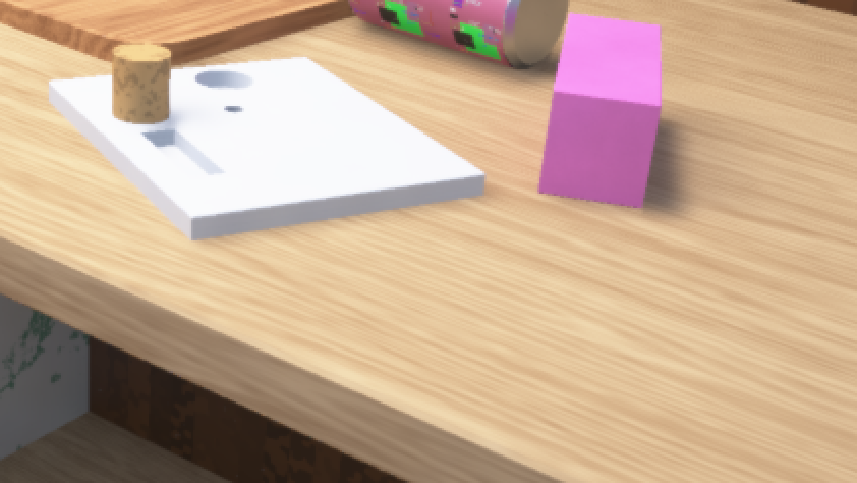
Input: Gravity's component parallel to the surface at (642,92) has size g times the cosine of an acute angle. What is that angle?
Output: Approximately 89 deg.
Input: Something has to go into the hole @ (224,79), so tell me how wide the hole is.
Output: Approximately 31 mm.
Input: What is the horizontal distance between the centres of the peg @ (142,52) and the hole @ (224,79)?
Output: Approximately 70 mm.
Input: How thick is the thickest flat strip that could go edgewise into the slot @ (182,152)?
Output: Approximately 17 mm.
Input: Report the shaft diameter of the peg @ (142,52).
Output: Approximately 27 mm.
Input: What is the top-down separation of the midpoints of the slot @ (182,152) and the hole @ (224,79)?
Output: Approximately 105 mm.
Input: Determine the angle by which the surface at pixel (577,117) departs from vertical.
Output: Approximately 0 deg.
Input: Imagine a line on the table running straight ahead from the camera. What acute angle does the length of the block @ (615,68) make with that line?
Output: Approximately 5 deg.
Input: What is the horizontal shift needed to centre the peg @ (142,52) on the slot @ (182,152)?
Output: Approximately 50 mm.
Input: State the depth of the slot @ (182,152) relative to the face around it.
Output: Approximately 8 mm.
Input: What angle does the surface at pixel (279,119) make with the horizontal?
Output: Approximately 0 deg.
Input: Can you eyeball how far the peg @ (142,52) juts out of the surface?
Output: Approximately 31 mm.
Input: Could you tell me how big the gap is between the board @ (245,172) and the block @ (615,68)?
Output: Approximately 27 mm.
